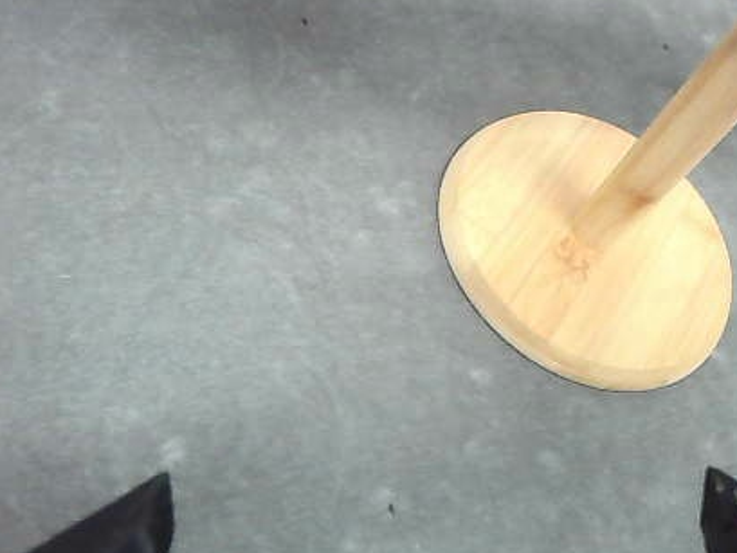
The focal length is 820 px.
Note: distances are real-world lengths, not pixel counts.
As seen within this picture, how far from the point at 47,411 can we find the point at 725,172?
36.5 centimetres

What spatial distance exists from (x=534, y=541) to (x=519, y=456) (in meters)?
0.034

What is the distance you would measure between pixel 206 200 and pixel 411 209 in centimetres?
9.1

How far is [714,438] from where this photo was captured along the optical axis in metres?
0.356

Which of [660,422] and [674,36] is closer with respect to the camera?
[660,422]

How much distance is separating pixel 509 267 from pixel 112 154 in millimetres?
173

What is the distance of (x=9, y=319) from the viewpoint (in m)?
0.301

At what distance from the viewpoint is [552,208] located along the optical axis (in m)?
0.384

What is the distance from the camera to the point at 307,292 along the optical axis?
339 millimetres

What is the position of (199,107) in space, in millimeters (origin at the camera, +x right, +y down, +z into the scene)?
(-74, -74, 372)

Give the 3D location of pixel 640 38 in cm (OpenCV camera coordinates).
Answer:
(16.5, -14.5, 49.1)

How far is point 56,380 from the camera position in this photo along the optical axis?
294 mm

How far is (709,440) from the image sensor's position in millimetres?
355

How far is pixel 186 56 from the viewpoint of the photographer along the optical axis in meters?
0.384

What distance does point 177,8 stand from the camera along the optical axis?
0.398 meters

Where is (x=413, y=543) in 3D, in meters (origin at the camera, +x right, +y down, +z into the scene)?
(0.016, 0.098, 0.296)

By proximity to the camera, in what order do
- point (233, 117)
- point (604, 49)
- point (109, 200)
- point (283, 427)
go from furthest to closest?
point (604, 49), point (233, 117), point (109, 200), point (283, 427)

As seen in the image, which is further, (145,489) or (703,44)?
(703,44)

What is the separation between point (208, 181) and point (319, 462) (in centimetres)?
12.9

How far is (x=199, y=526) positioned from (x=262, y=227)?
0.126 m

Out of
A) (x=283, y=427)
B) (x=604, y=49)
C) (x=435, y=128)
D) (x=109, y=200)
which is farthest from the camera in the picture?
(x=604, y=49)

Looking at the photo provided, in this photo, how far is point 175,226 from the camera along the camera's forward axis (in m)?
0.338

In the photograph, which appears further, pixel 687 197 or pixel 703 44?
pixel 703 44
